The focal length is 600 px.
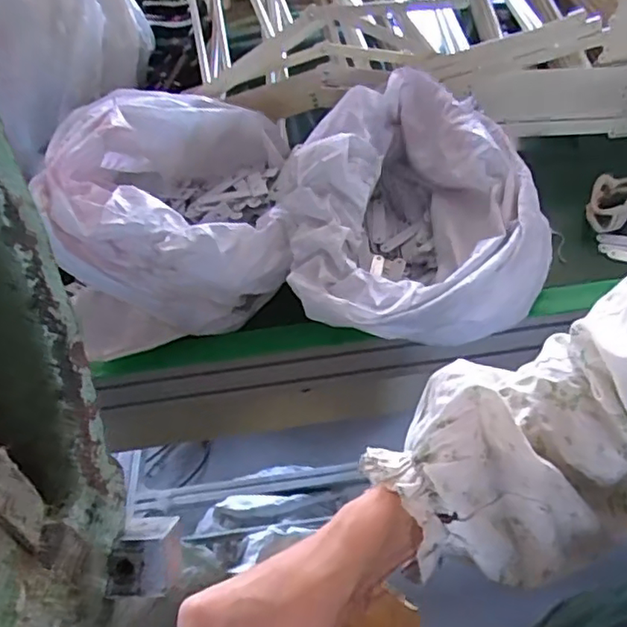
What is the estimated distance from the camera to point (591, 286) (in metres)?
0.733

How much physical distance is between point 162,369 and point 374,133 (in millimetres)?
425

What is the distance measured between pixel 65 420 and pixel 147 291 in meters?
0.514

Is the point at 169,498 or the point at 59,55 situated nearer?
the point at 59,55

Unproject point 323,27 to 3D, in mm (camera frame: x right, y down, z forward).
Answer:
(15, -407, 844)

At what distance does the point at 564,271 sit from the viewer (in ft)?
2.488

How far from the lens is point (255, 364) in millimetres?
740

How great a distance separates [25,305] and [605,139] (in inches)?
39.80

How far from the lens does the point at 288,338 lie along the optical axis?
731 millimetres

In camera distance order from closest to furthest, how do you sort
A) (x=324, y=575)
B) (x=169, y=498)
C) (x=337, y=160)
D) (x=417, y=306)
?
1. (x=324, y=575)
2. (x=417, y=306)
3. (x=337, y=160)
4. (x=169, y=498)

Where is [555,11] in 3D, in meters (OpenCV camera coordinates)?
(0.518, -0.645, 1.256)

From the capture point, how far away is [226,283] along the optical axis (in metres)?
0.654

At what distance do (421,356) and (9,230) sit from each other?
24.49 inches

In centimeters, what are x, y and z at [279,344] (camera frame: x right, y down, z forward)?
(-4.1, 3.8, 72.7)

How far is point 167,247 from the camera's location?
631mm

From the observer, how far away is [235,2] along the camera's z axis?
1.457 meters

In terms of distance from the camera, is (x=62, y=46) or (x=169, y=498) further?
(x=169, y=498)

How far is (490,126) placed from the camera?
2.512 feet

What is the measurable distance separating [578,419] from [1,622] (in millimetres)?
292

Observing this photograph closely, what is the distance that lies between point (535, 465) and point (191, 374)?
512mm

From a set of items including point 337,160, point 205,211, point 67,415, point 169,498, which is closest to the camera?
point 67,415

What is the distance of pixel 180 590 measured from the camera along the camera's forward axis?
4.411ft
